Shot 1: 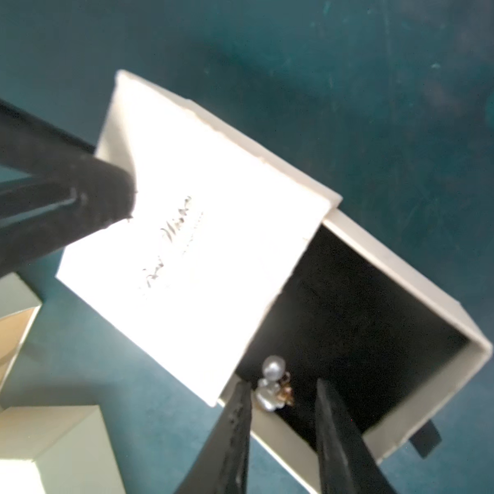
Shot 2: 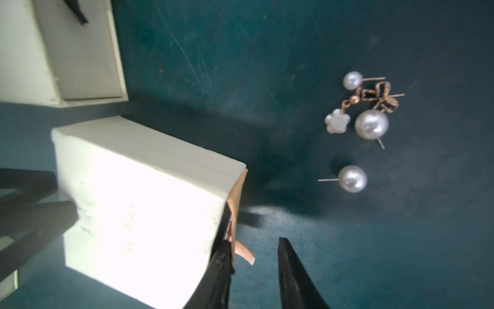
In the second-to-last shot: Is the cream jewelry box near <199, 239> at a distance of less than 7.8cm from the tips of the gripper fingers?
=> Yes.
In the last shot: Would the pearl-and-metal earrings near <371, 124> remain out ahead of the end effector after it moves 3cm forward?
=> No.
